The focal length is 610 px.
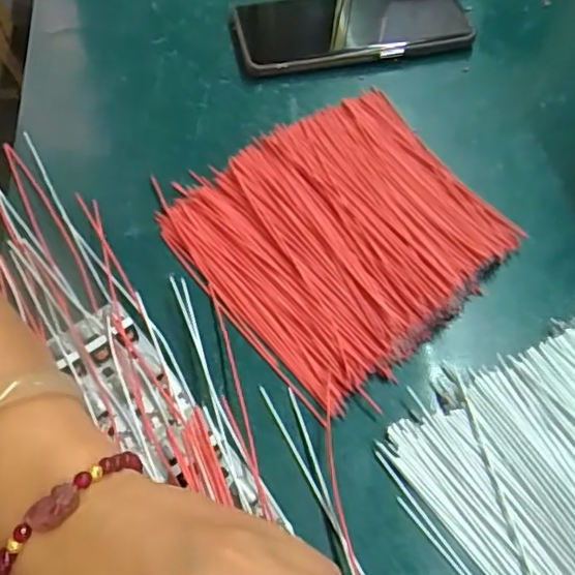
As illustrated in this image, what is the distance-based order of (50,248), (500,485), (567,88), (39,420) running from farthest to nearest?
(567,88), (50,248), (500,485), (39,420)

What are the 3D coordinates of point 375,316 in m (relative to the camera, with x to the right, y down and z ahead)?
(0.044, 0.015, 0.304)

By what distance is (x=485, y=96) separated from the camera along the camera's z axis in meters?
0.416

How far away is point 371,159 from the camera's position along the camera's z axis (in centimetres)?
35.9

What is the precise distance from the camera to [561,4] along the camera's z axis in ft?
1.487

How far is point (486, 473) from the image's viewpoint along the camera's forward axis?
0.880ft

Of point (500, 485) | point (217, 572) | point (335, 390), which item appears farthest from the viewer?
point (335, 390)

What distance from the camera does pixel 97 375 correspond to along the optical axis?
296mm

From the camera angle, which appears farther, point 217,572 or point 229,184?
point 229,184

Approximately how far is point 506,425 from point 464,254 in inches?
3.63

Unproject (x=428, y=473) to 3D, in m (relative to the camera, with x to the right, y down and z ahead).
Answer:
(0.063, 0.083, 0.273)

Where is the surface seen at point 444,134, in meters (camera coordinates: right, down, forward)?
(0.103, -0.100, 0.400)

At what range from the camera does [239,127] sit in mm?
391

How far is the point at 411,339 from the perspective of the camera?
306mm

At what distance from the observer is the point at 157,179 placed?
1.213ft

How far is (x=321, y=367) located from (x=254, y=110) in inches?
7.45

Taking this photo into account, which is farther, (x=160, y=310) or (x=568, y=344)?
(x=160, y=310)

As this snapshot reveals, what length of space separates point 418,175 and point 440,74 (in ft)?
0.365

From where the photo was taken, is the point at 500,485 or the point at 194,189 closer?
the point at 500,485

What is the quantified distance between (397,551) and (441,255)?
0.481 ft

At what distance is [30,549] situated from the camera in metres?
0.206

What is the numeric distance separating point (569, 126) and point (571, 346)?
17.0cm

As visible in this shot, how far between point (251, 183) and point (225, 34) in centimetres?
15.5
